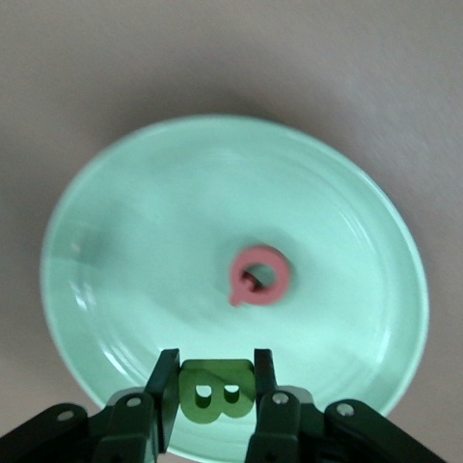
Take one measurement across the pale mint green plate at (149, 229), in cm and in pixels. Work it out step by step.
Actual span ≈ 18.6 cm
Edges: (43, 256), (421, 268)
Apparent span = √((421 - 43)² + (268 - 256)²) = 378 px
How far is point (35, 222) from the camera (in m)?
0.219
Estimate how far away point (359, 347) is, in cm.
20.2
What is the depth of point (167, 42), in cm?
17.9
